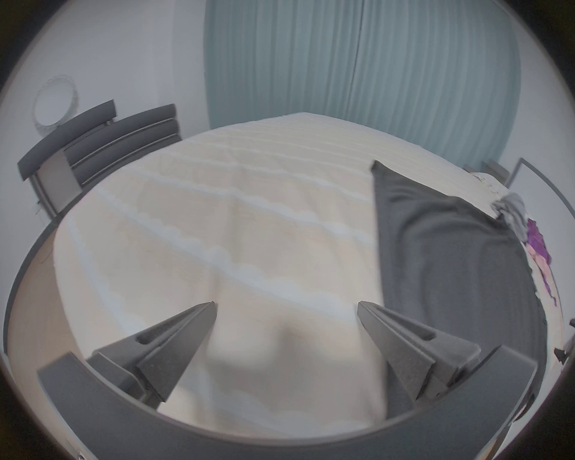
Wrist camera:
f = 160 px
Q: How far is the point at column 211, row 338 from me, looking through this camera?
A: approximately 7.5 centimetres
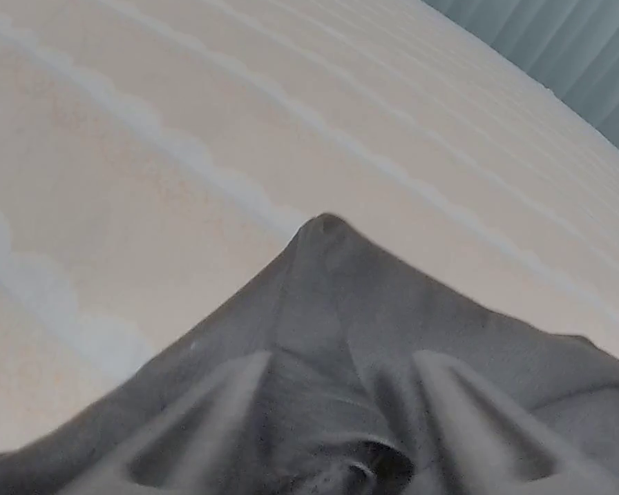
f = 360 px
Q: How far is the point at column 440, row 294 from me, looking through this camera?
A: approximately 12.5 centimetres
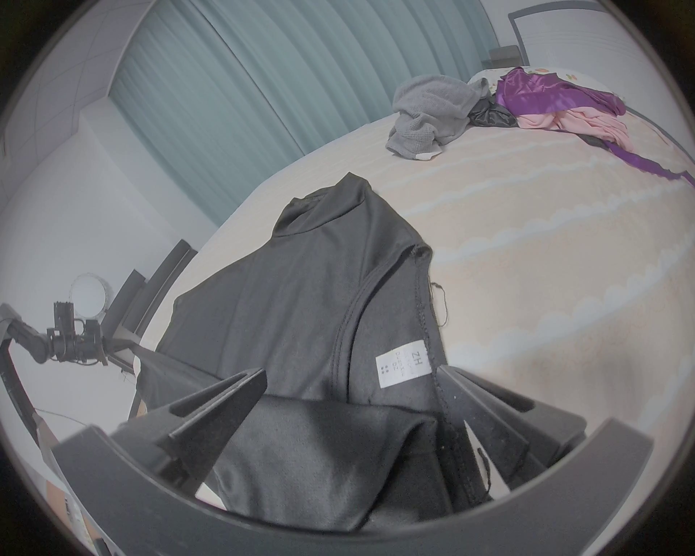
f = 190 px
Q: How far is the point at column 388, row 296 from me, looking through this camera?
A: approximately 13.4 centimetres
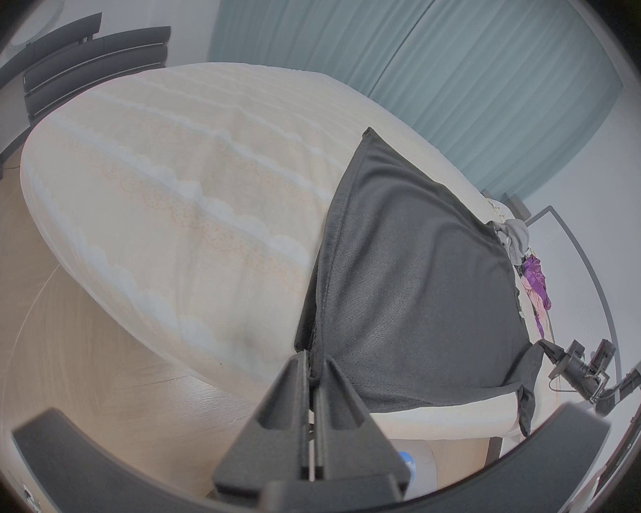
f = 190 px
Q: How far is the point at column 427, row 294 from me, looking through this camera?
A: approximately 17.2 centimetres
